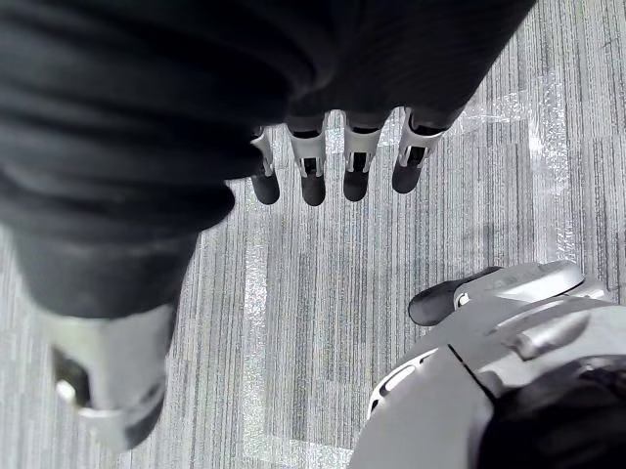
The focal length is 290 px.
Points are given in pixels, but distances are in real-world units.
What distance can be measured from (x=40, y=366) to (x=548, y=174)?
1.32 m

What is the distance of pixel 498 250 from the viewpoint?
52.2 cm

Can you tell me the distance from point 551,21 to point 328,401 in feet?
2.74

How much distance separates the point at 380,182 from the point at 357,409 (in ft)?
1.48

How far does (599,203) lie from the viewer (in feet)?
1.59

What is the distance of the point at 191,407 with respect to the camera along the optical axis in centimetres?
69.0

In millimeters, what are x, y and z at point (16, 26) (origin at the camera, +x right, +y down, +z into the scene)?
(-41, -31, 40)

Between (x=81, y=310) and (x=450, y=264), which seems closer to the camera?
(x=81, y=310)

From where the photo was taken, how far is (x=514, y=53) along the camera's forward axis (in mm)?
545

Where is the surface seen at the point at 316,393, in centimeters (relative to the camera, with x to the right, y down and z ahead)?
(2.3, 30.0, 60.1)

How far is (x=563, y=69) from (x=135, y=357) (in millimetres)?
754

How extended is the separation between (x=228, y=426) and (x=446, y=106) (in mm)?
754

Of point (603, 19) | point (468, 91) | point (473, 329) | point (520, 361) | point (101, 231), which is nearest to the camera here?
point (101, 231)

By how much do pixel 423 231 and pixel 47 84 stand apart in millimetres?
583

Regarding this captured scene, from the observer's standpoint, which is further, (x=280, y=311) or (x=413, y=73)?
(x=280, y=311)

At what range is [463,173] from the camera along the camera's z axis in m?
0.55

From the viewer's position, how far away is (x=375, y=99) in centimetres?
7.9

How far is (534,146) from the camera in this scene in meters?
0.52

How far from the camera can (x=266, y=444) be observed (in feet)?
2.05

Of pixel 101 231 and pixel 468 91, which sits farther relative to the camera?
pixel 468 91

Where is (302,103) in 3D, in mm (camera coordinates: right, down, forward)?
(-1, -40, 82)

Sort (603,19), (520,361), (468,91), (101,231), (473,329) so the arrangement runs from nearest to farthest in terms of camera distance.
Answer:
(101,231), (468,91), (520,361), (473,329), (603,19)

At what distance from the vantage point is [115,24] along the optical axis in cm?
4.1
